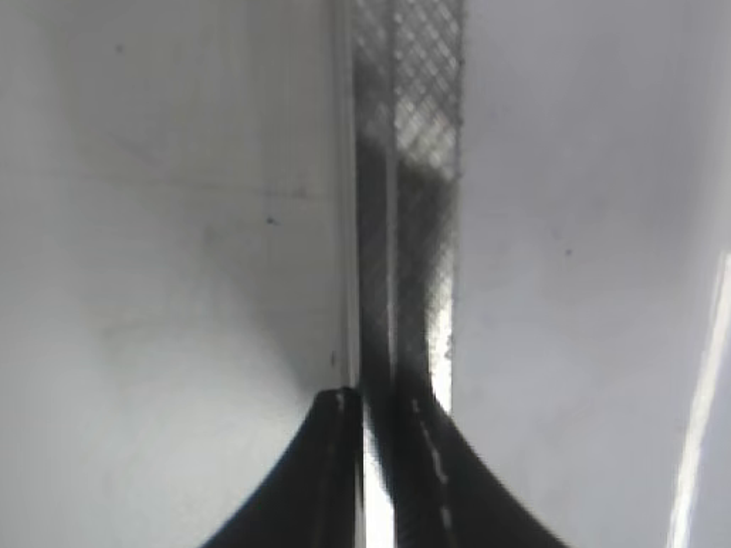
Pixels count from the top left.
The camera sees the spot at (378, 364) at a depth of 4.9 inches.
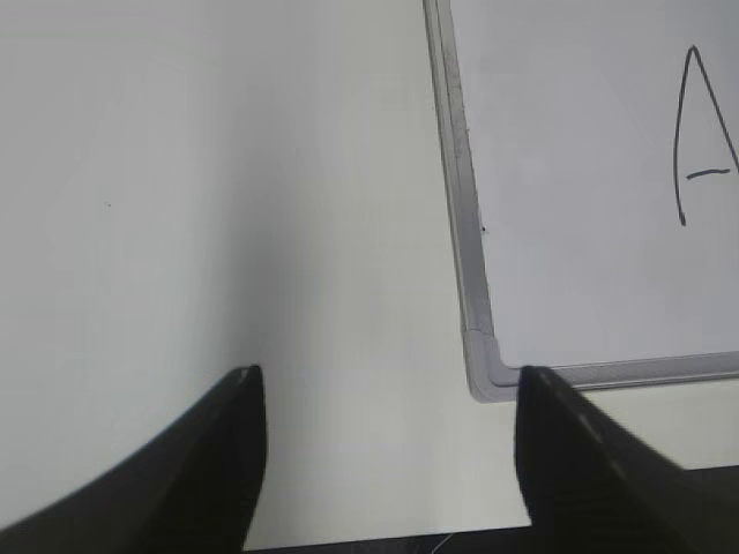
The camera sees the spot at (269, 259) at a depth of 16.4 inches.
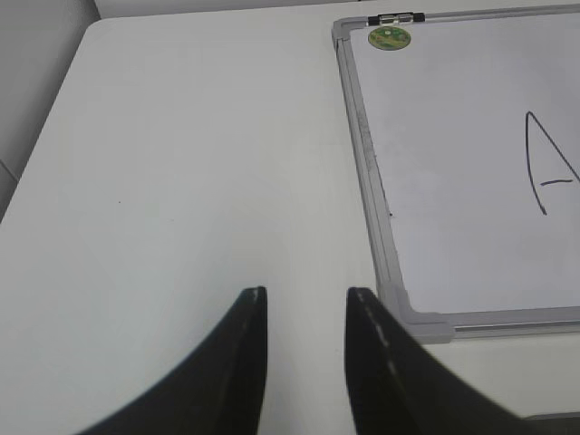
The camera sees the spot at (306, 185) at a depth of 18.3 inches.
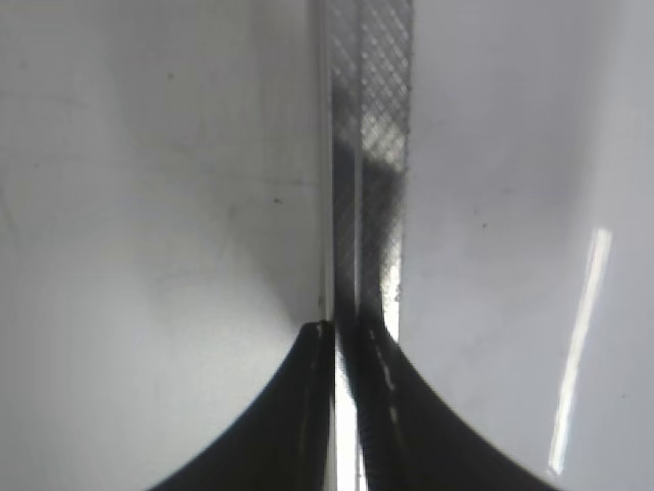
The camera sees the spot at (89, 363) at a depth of 4.9 inches.
